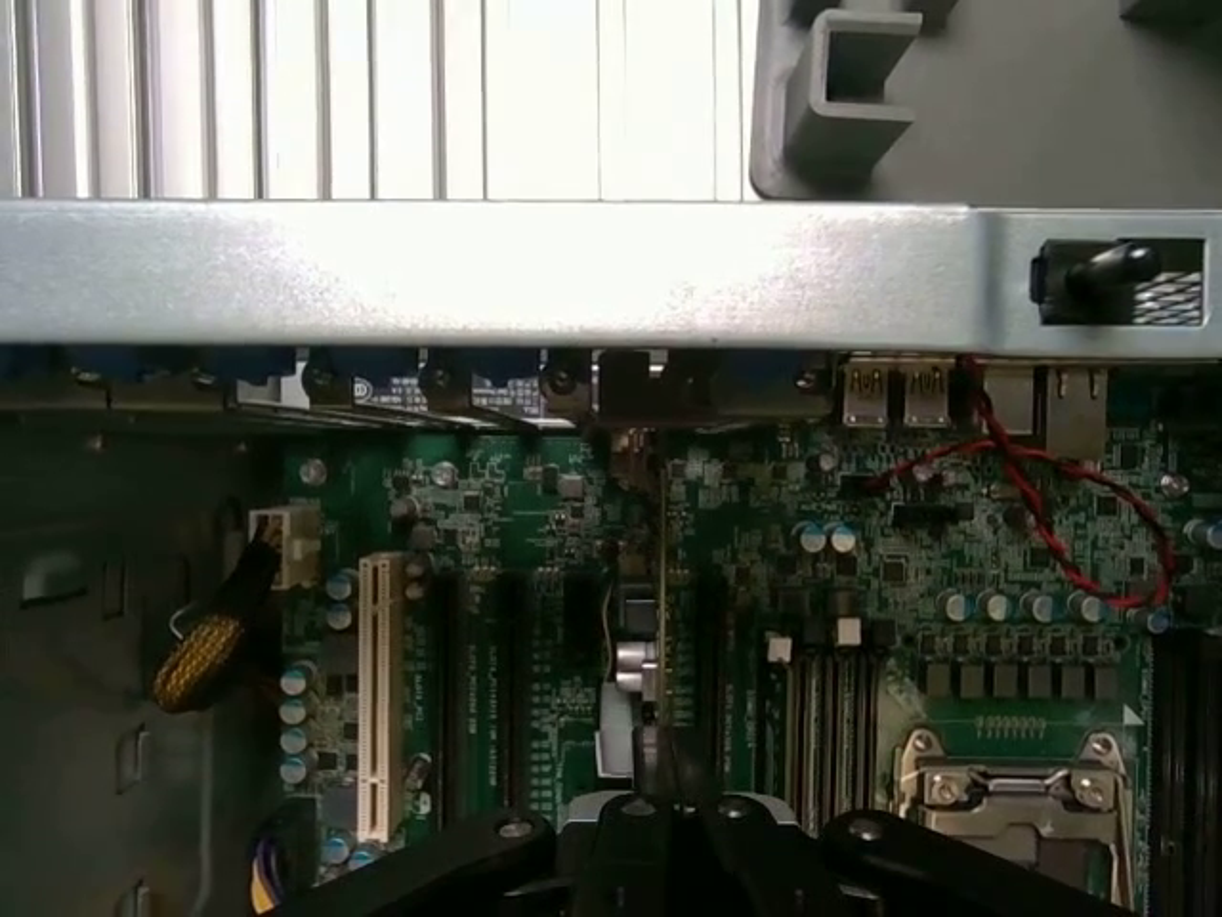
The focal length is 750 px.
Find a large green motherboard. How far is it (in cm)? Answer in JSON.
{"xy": [888, 650], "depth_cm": 22.2}
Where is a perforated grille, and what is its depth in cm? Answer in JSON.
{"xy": [1173, 297], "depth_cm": 8.6}
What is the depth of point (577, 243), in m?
0.085
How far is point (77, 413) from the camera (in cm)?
13.5
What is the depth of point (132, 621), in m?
0.180
